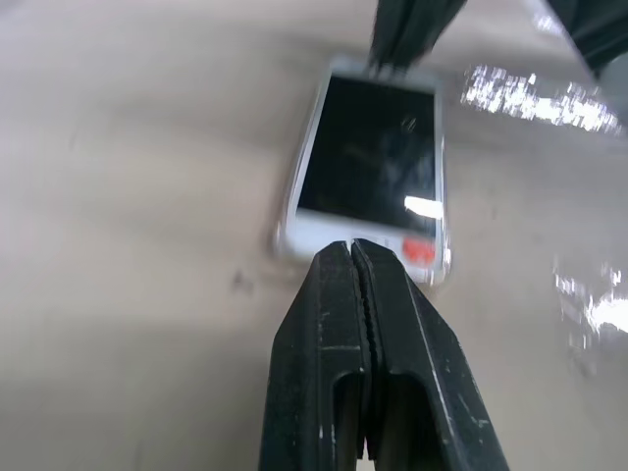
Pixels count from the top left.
2.3 cm of clearance, enough for the red-marked home button?
=> Yes.
